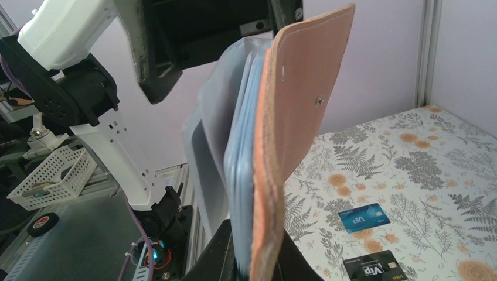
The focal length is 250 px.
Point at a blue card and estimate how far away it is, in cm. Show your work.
Position in the image: (363, 218)
Edge pixels: (343, 222), (384, 212)
Apparent size = √((384 − 343)² + (222 − 212)²) = 42 px
True size ≈ 8.4 cm
Depth = focal length × true size ÷ apparent size = 250 × 8.4 ÷ 42 = 50.0 cm
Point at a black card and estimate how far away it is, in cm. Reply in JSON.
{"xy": [375, 266], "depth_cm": 42.5}
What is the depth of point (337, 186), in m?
0.593
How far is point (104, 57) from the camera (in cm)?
65.8
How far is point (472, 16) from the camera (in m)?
0.563
